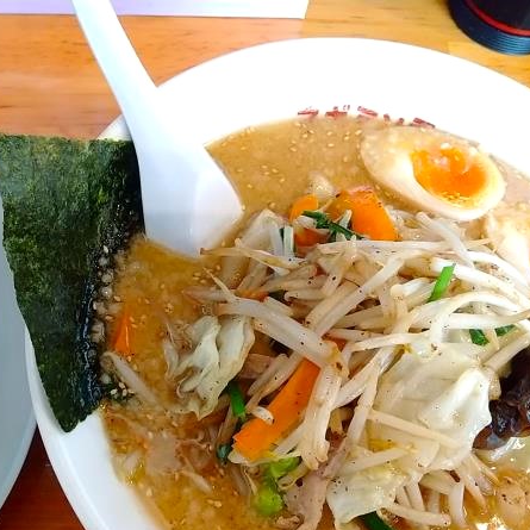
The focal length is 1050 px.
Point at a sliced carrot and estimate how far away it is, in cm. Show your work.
Position in the image: (280, 412)
Opposite edges: (243, 455), (317, 367)
Span in pixels = √((317 - 243)² + (455 - 367)²) = 115 px
Actual span ≈ 4.0 cm
Depth = focal length · actual span / span in pixels = 1050 · 4.0 / 115 = 36.5 cm
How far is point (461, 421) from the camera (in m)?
0.361
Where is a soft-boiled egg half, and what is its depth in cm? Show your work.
Position in the image: (434, 170)
Opposite edges: (362, 142), (500, 198)
Span in pixels = √((500 - 362)² + (198 - 142)²) = 149 px
Actual span ≈ 6.3 cm
Depth = focal length · actual span / span in pixels = 1050 · 6.3 / 149 = 44.4 cm
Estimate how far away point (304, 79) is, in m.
0.434
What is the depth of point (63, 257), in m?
0.384
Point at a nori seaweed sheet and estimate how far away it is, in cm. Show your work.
Position in the image: (66, 250)
Opposite edges: (66, 138), (66, 429)
Span in pixels = 429 - 138 = 291 px
Actual span ≈ 10.5 cm
Depth = focal length · actual span / span in pixels = 1050 · 10.5 / 291 = 37.9 cm
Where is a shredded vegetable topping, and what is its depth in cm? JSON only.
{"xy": [366, 367], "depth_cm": 36.1}
